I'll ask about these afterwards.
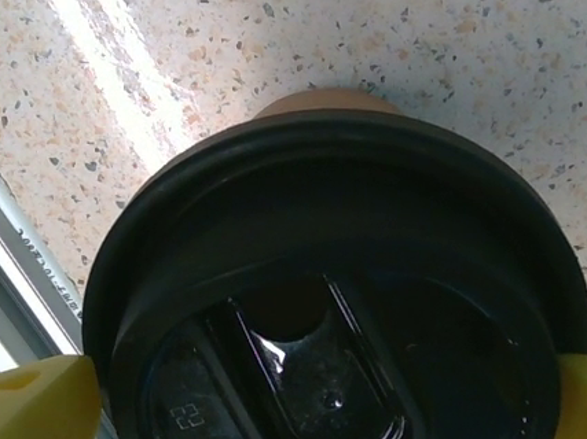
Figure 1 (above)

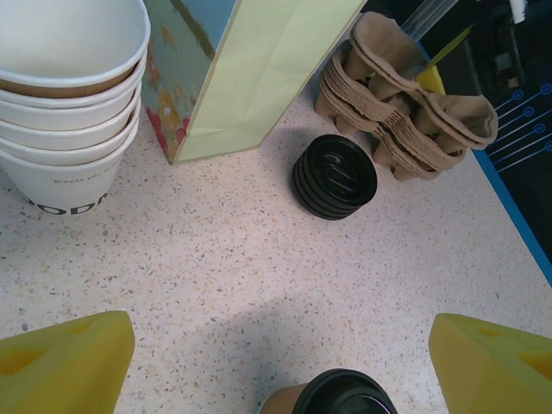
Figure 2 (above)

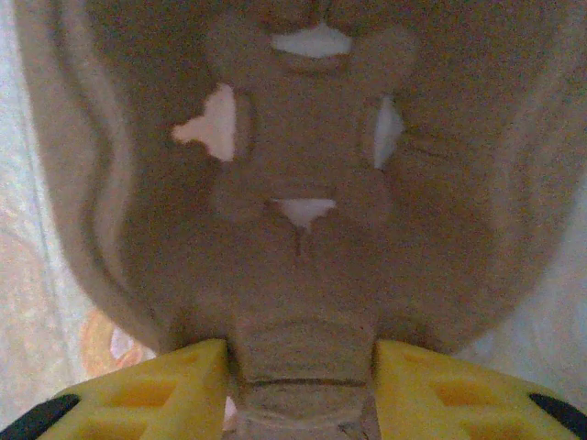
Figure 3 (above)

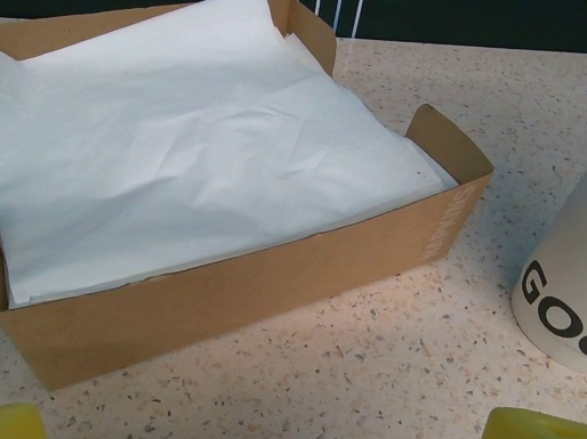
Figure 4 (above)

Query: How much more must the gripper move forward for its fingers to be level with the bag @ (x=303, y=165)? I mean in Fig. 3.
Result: 0.029 metres
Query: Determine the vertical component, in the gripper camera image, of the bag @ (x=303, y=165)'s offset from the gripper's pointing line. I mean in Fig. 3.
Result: Up by 0.042 metres
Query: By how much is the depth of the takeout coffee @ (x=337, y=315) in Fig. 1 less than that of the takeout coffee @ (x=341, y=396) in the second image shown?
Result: 0.127 metres
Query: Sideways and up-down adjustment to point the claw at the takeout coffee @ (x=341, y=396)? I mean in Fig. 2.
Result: Right by 0.038 metres; down by 0.126 metres
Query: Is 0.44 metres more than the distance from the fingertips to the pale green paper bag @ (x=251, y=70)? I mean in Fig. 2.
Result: Yes
